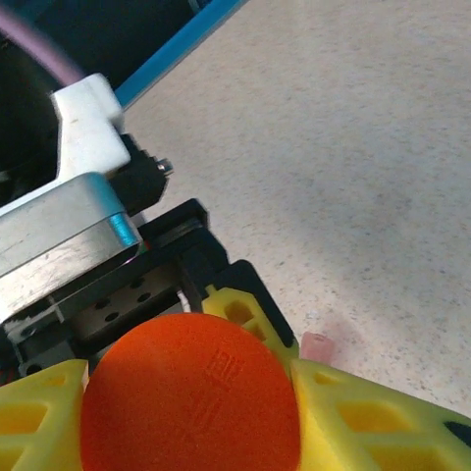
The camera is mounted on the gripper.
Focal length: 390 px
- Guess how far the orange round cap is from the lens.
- 3 inches.
